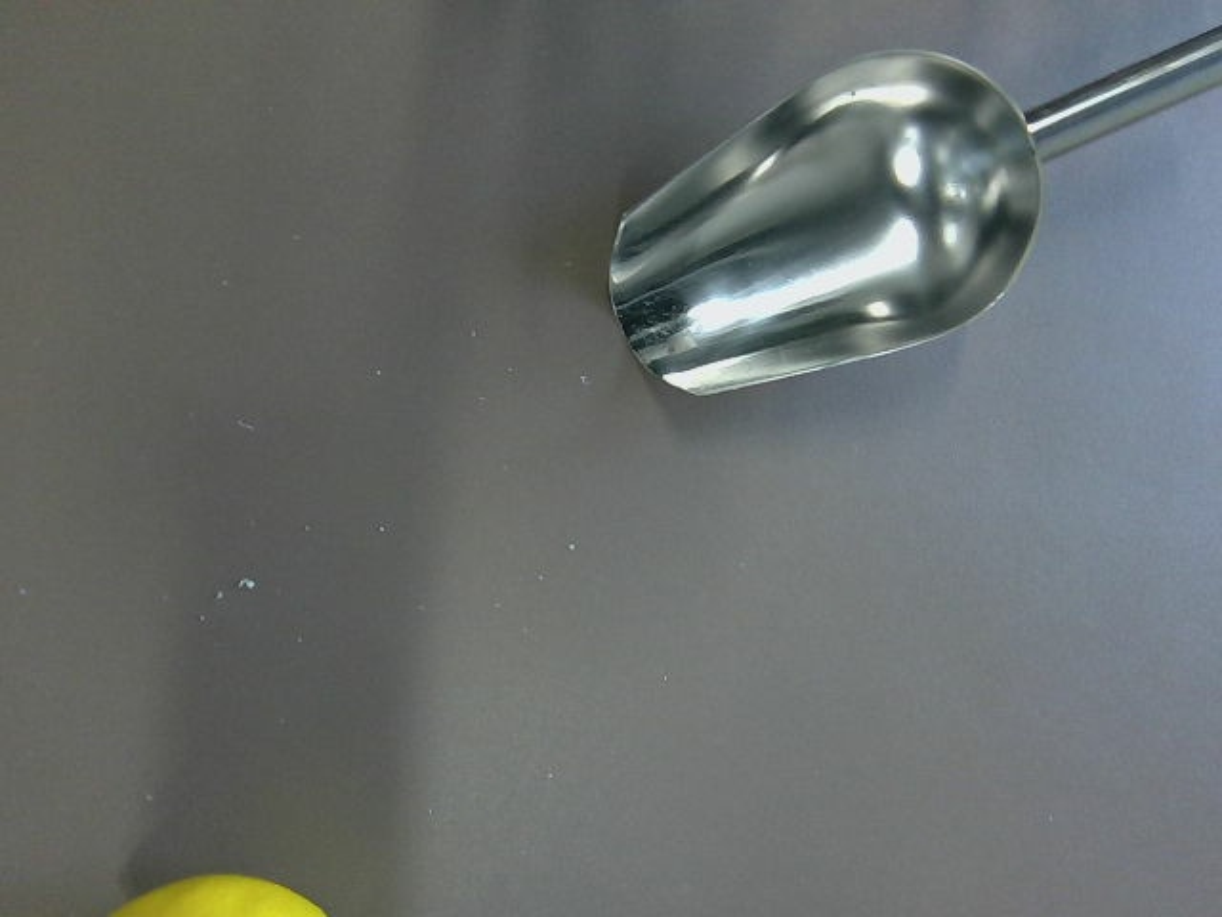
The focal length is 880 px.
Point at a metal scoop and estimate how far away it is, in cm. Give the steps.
Pixel: (863, 218)
Edge pixels: (859, 60), (988, 305)
Span in the image = sqrt((988 - 859)^2 + (305 - 60)^2) = 277 px
True span: about 9.4 cm
Depth = focal length * true span / span in the image = 880 * 9.4 / 277 = 29.9 cm
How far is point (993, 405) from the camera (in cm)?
34.4
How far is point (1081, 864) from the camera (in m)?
0.353
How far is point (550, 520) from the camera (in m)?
0.332
